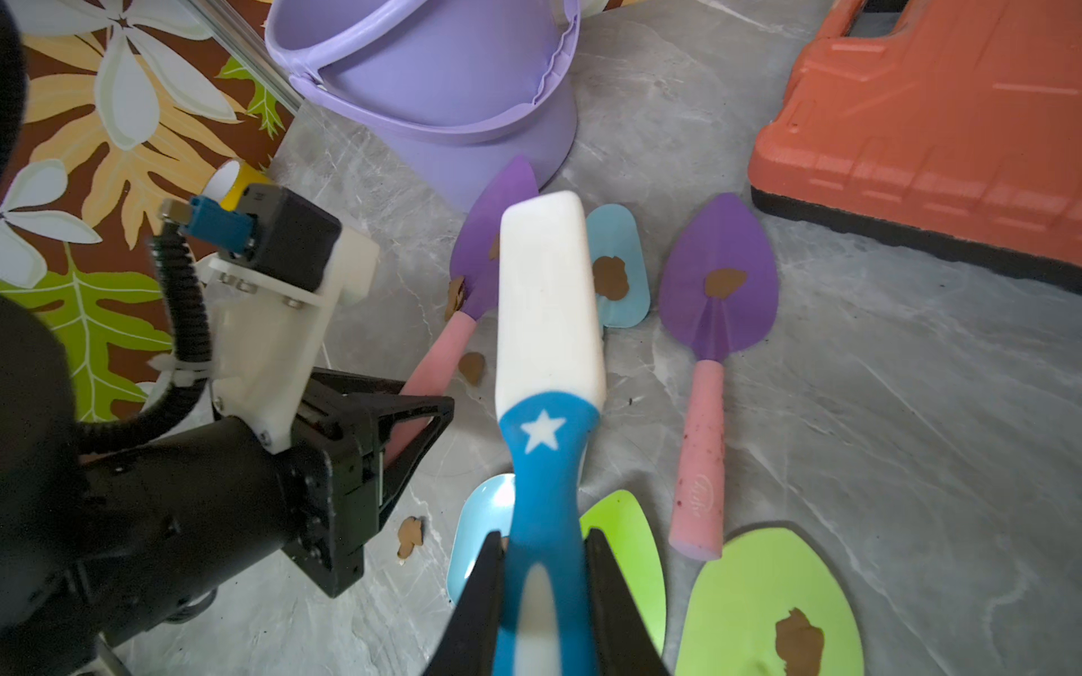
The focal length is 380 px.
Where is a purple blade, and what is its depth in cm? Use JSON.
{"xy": [719, 327], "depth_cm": 24.8}
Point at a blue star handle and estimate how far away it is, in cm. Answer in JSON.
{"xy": [546, 644], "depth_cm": 7.0}
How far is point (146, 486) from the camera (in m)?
0.123
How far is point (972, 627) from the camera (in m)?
0.166
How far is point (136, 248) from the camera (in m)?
0.520
